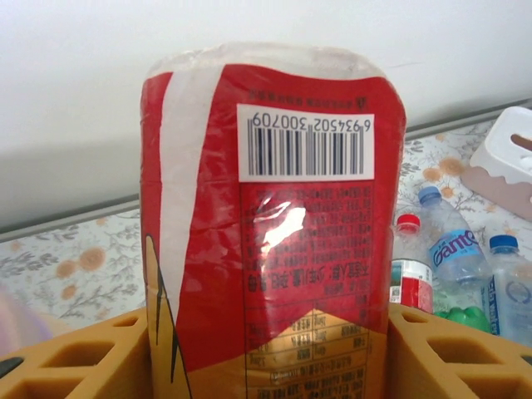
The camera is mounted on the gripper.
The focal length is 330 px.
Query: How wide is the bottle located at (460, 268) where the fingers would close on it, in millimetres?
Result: about 57 mm
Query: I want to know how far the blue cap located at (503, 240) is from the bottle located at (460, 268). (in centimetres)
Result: about 9.5 cm
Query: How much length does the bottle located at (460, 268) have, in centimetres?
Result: about 16.3 cm
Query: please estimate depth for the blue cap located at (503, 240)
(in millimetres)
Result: about 444 mm
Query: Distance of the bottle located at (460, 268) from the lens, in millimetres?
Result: about 407 mm
